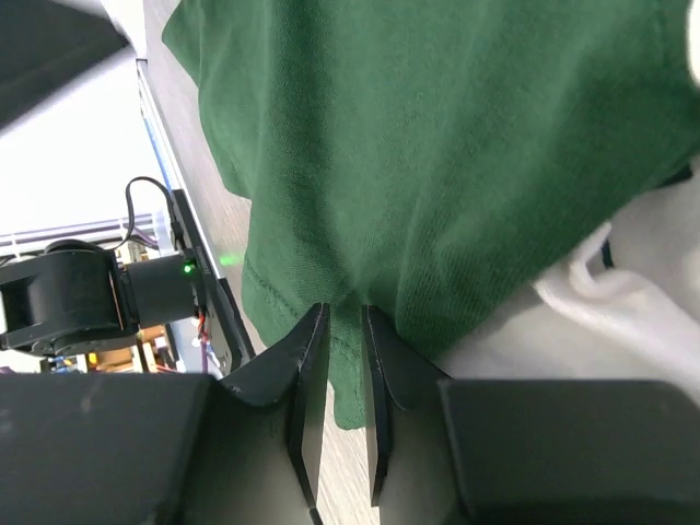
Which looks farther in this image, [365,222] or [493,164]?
[365,222]

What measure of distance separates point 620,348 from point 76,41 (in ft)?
0.59

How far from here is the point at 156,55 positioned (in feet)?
1.36

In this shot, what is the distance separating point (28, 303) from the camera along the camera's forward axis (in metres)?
0.32

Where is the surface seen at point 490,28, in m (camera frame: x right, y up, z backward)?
(0.025, 0.042, -0.076)

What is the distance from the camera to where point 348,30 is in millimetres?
118

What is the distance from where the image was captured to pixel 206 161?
32.9 cm

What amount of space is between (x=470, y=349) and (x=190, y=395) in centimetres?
8.9

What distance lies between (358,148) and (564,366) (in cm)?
7.9

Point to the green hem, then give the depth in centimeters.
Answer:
[348, 407], 16.2 centimeters

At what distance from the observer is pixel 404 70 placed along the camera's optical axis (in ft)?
0.34

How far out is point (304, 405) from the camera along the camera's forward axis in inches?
2.83

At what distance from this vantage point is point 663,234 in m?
0.07

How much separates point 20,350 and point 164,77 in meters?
0.26

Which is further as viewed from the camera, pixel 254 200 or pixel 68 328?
pixel 68 328

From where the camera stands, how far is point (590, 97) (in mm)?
62

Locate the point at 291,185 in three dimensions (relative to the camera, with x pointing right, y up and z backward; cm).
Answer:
(-2.1, 2.7, -15.0)

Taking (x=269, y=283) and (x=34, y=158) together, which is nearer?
(x=269, y=283)
